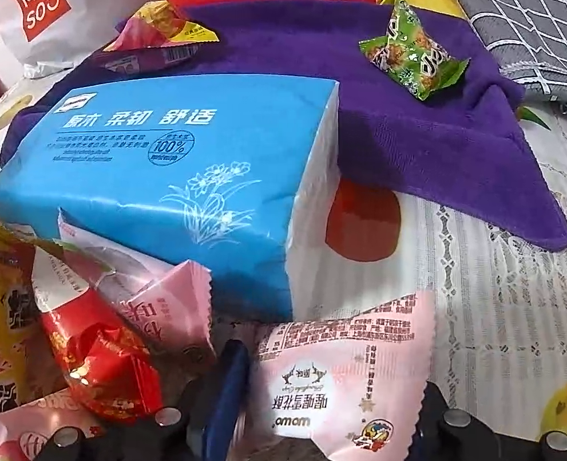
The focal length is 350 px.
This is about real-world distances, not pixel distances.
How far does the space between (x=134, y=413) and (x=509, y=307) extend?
150mm

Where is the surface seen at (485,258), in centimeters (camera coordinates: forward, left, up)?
(14.2, -9.2, -1.1)

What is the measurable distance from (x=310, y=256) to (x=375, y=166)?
0.066 metres

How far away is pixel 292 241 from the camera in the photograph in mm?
98

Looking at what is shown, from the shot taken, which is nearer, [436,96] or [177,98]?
[177,98]

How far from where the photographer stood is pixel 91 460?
6.0 cm

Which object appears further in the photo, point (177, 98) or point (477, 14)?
point (477, 14)

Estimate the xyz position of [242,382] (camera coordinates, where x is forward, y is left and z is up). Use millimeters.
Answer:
(96, 13, -44)

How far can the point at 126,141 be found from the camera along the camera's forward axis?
11.8cm

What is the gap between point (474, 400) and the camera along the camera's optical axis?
0.105 meters

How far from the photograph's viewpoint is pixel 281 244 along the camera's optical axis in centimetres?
9.4

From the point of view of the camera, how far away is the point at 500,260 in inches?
5.53

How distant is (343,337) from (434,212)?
9.7 cm

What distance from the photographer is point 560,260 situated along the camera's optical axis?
13.6 cm

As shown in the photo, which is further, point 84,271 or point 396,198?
point 396,198

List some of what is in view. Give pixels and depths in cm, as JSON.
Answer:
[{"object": "blue tissue pack", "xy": [169, 175], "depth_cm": 10.5}, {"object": "purple towel", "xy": [420, 101], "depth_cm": 21.5}, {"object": "green packet", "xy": [412, 49], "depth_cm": 20.5}, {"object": "pale pink snack packet", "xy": [346, 387], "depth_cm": 8.2}, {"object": "yellow-pink packet", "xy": [160, 29], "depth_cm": 25.3}]

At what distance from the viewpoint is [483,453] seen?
0.183 feet

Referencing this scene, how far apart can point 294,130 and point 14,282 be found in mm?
108
